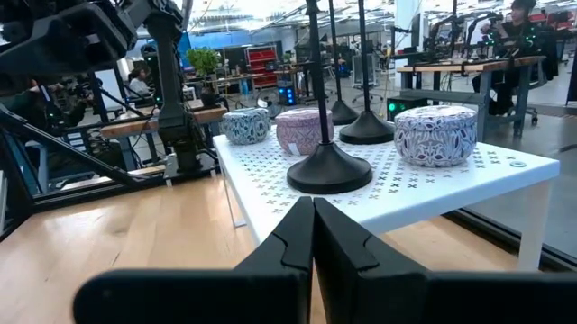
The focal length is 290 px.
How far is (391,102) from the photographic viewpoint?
3646 millimetres

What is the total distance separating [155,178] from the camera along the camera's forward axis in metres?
0.70

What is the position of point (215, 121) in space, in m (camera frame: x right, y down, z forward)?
(-0.475, -0.258, 1.955)

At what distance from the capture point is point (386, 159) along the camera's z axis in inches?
10.26

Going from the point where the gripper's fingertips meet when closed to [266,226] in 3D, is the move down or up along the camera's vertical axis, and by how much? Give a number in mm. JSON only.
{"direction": "down", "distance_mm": 22}

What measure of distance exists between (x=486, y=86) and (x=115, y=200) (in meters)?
3.28

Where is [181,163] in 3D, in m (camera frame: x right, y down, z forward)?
(-0.259, 0.009, 0.719)

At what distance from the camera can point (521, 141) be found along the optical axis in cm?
299.2

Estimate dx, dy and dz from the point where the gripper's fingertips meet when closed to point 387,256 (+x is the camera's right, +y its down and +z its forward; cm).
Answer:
(1.1, 0.3, -4.6)

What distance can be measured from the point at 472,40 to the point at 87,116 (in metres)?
3.85

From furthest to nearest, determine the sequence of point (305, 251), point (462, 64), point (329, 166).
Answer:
point (462, 64) → point (329, 166) → point (305, 251)

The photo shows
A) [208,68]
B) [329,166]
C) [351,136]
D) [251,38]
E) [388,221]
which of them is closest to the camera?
[388,221]

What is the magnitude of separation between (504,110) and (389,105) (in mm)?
1212

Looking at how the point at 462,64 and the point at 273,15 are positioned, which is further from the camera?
the point at 273,15

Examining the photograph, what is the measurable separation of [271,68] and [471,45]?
3043 mm

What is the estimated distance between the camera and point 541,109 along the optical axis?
3825 millimetres

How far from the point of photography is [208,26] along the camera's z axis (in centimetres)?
466.7

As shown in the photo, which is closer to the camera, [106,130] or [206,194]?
[206,194]

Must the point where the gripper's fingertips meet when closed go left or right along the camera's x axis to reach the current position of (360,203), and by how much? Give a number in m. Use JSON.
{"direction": "right", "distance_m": 0.037}

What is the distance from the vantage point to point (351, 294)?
0.204ft

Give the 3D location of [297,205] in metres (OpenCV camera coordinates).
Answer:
(0.003, 0.015, 0.096)

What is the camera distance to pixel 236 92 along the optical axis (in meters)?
5.25

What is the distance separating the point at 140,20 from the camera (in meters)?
0.52

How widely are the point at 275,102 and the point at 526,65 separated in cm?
369.7

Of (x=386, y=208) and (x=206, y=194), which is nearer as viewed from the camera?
(x=386, y=208)

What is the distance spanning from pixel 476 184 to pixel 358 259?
0.17 meters

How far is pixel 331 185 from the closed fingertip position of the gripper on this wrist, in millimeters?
100
